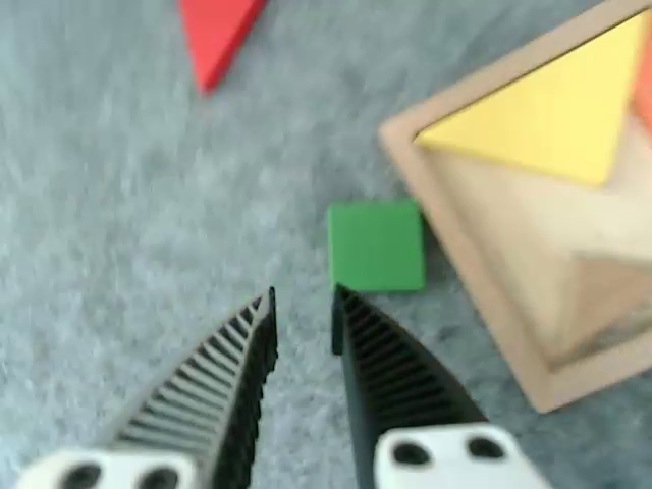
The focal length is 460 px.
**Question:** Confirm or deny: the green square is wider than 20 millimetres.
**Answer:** Yep

